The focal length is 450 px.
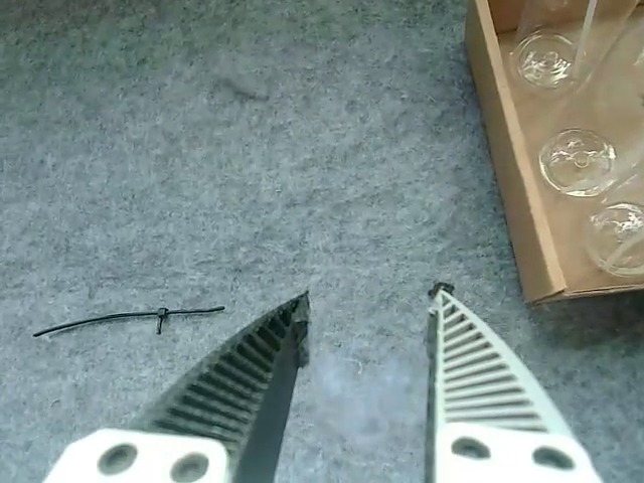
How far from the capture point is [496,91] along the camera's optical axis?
0.683ft

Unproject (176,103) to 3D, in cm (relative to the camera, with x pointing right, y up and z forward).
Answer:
(-8.8, 8.4, 27.7)

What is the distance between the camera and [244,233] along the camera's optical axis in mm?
251

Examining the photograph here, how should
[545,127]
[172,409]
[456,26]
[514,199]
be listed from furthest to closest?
[456,26], [545,127], [514,199], [172,409]

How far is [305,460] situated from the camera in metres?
0.219

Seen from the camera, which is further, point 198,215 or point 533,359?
point 198,215

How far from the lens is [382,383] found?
222 millimetres

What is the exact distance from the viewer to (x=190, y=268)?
251mm

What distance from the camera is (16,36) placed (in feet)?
1.013

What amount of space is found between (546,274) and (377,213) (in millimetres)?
88

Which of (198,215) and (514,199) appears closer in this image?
(514,199)

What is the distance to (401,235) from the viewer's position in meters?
0.237

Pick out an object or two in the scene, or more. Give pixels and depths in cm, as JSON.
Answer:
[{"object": "counter", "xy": [201, 151], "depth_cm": 26.7}]

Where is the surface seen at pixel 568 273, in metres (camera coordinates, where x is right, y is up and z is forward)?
(0.118, -0.015, 0.218)

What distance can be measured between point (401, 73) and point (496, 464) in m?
0.228

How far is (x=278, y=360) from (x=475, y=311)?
14.2 centimetres

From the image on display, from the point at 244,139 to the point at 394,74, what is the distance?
94 mm

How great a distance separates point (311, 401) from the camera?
22.5 cm
